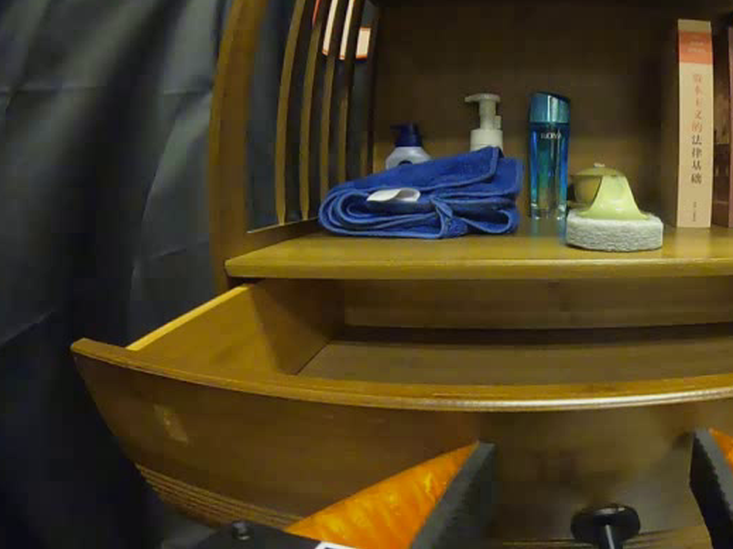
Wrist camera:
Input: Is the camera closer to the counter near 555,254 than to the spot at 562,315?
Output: Yes
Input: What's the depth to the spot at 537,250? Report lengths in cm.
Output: 33 cm
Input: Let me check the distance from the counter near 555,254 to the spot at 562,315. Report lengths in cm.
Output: 18 cm
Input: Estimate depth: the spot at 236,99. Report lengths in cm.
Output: 36 cm
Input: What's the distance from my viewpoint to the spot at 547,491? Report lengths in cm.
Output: 14 cm
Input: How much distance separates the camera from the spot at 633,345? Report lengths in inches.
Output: 15 in
